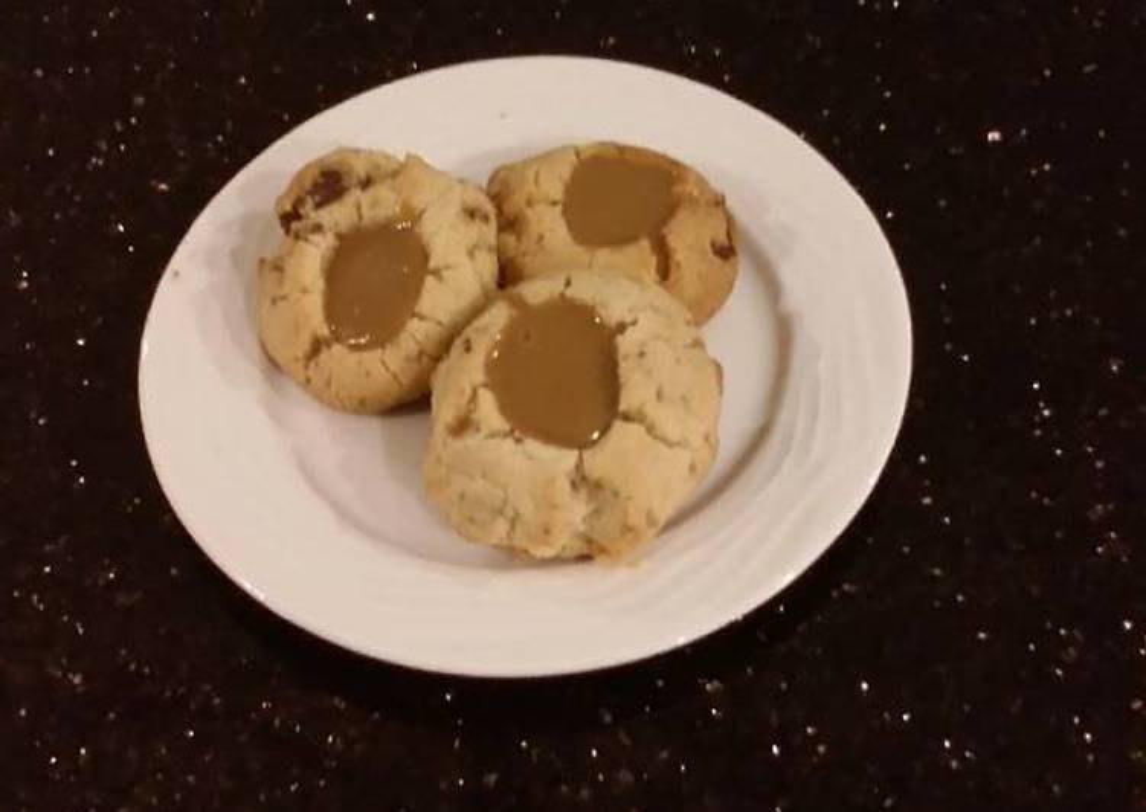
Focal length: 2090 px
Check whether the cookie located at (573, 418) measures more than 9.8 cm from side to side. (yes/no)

No.

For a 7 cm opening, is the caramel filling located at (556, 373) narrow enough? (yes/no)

Yes.

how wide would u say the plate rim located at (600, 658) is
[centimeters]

16.2 cm.

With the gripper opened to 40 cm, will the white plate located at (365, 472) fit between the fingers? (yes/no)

Yes.

